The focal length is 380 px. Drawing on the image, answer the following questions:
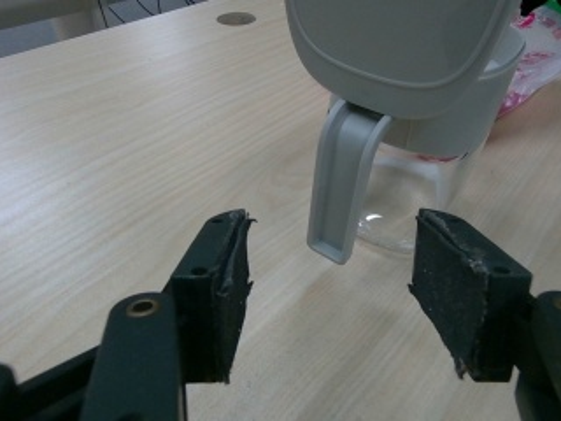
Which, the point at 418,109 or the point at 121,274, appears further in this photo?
the point at 121,274

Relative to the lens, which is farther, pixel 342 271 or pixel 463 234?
pixel 342 271

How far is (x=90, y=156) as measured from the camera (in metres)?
0.270

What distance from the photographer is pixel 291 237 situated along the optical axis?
216 millimetres

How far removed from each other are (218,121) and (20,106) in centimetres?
16.3

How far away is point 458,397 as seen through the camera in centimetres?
15.4

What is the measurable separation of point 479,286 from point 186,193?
19.9 cm

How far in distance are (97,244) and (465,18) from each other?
0.663 feet

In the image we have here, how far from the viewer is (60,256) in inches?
8.22

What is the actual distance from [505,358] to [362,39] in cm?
10.0

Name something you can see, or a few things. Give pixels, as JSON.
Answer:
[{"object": "clear jug", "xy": [407, 186]}]

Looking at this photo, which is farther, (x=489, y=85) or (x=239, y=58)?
(x=239, y=58)

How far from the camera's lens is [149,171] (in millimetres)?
259

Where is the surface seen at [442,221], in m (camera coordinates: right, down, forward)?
(0.041, 0.003, 0.094)

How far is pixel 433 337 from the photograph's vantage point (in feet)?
0.565

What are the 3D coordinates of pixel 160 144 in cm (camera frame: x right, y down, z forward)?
(-8.6, -4.8, 28.0)

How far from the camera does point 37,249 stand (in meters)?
0.212

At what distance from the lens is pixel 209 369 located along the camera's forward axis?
78 mm
